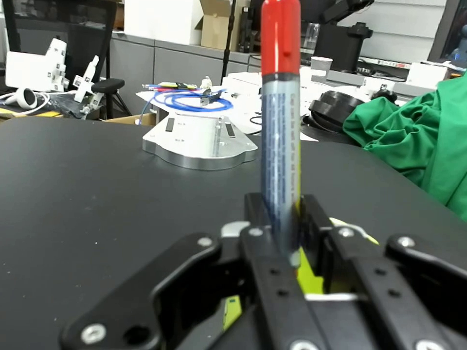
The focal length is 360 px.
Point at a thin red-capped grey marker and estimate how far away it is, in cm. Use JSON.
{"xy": [280, 126], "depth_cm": 15.5}
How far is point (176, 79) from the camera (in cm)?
277.0
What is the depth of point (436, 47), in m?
2.05
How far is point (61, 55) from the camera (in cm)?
173.0
